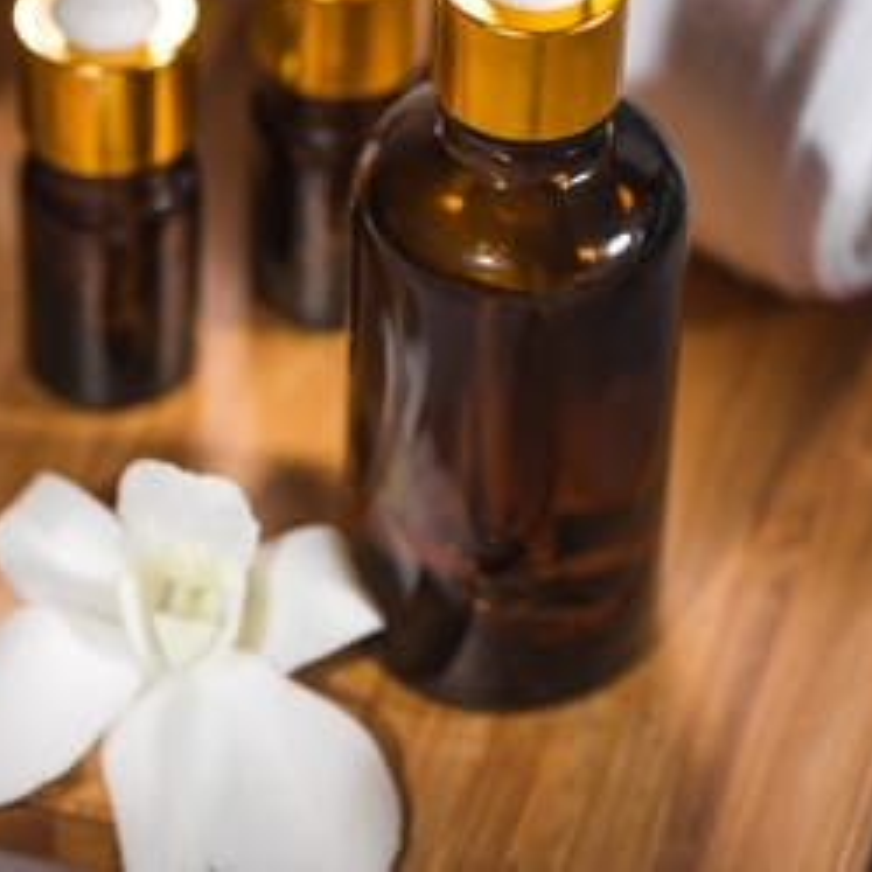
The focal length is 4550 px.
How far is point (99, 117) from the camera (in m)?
0.55
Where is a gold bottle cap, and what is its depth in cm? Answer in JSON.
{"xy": [527, 50], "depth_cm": 49.4}
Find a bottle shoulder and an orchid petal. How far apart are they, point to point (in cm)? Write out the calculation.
Bottle shoulder: pixel (520, 201), depth ~ 51.1 cm
Orchid petal: pixel (26, 709), depth ~ 54.6 cm
Gap across the image ~ 8.3 cm
Depth gap = 54.6 - 51.1 = 3.5 cm
Distance = sqrt(gap across the image**2 + depth gap**2) = sqrt(8.3**2 + 3.5**2) = 9.0 cm
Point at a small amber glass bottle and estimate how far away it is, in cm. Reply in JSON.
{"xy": [520, 323], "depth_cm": 51.5}
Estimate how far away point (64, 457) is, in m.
0.58
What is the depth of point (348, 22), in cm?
56.5
